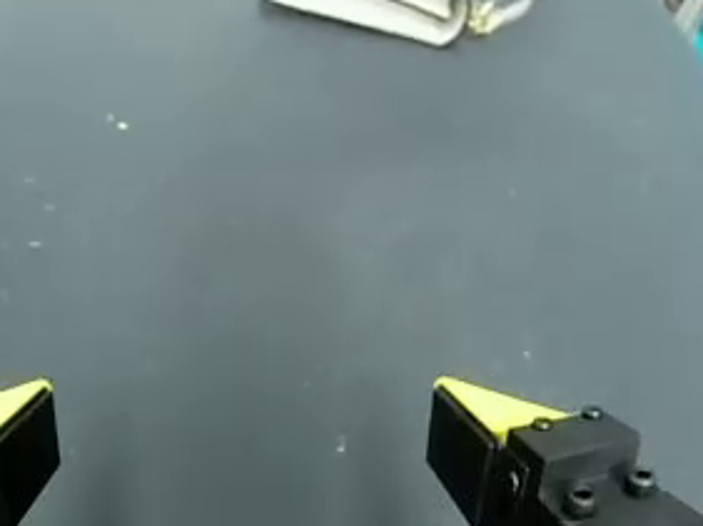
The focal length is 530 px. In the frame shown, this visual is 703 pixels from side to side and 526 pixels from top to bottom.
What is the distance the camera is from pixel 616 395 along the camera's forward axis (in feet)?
0.797

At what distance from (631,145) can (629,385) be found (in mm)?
175

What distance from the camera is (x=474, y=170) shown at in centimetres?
28.9

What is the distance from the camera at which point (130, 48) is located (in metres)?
0.282

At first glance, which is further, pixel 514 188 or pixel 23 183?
pixel 514 188

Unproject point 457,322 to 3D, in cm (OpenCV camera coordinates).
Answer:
(5.0, 2.8, 24.3)

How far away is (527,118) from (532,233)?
3.45 inches

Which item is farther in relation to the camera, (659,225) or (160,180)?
(659,225)

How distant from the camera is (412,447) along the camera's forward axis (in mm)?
212

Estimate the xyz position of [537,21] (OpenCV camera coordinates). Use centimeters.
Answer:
(16.1, -18.9, 38.4)

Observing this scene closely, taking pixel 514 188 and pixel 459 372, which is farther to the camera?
pixel 514 188

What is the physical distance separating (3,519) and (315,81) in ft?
0.900

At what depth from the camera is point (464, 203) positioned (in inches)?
10.86

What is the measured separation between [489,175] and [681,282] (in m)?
0.147

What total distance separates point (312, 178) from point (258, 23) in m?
0.127

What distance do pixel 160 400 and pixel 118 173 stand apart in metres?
0.116

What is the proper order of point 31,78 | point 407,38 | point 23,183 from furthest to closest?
point 407,38 → point 31,78 → point 23,183

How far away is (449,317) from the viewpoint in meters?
0.243

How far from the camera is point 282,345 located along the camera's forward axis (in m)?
0.220

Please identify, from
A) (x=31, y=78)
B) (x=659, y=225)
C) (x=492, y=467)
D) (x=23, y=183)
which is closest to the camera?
(x=492, y=467)

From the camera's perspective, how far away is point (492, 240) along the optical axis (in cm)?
26.9

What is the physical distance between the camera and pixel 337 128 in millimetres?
282

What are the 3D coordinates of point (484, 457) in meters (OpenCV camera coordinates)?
(0.025, 0.035, 0.090)
